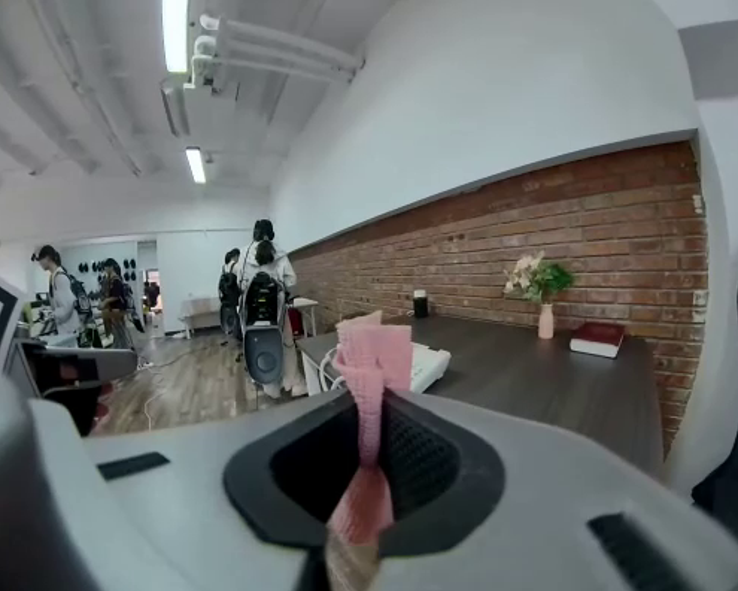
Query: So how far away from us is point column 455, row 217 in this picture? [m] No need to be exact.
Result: 1.1
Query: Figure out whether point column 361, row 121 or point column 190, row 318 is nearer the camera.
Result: point column 361, row 121
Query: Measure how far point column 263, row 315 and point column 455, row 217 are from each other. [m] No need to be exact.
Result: 1.5
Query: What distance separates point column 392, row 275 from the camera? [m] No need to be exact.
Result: 1.6
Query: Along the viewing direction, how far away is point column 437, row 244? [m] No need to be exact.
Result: 1.3
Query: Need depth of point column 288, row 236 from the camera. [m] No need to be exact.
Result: 3.5
